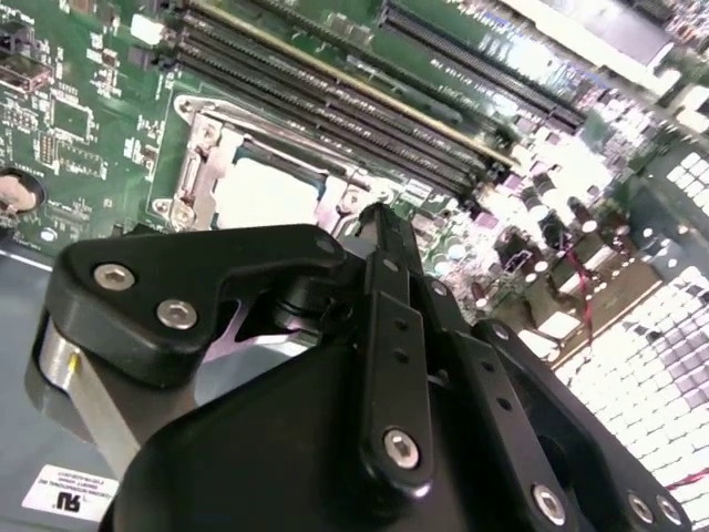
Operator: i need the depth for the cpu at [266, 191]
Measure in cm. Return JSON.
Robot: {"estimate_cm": 20}
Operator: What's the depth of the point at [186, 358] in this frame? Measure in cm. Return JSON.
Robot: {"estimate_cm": 7}
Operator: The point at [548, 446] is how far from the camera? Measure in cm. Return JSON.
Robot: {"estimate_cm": 10}
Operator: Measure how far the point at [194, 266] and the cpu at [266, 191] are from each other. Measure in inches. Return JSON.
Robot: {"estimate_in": 5}
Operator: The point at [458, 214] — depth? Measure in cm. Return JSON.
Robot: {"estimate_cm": 21}
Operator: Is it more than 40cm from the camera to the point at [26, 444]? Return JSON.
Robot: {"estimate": false}
